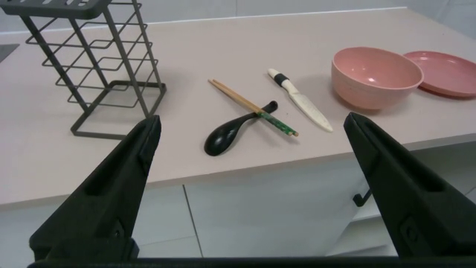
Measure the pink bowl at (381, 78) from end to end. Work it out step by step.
True span: about 14.5 cm
Edge pixels: (332, 78), (422, 78)
Apparent span = 422 - 332 = 90 px
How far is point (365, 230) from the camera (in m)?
0.922
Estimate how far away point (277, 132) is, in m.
0.403
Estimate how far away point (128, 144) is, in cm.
10.2
